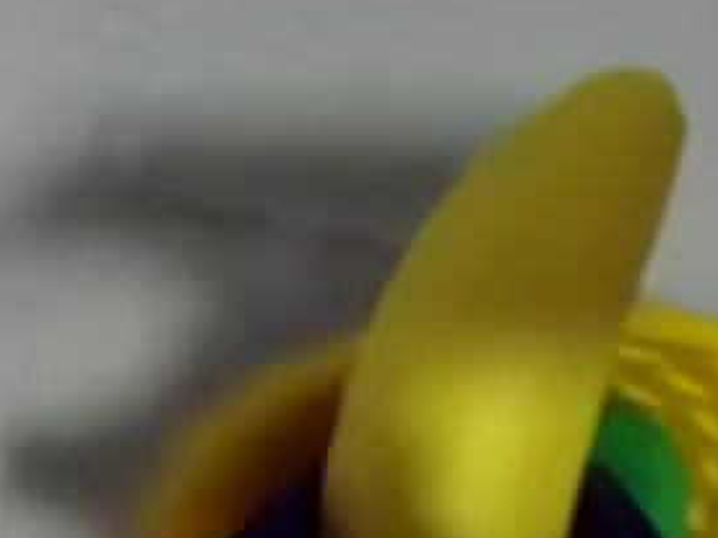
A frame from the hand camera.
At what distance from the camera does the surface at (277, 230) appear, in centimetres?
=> 30.2 cm
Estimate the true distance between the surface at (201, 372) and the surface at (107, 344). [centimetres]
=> 2.9 cm
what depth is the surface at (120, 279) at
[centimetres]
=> 29.4 cm
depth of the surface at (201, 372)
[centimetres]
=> 29.3 cm
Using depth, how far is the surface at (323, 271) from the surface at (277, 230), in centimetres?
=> 1.9 cm
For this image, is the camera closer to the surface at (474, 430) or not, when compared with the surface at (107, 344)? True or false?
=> True
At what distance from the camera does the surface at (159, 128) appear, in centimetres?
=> 30.2 cm
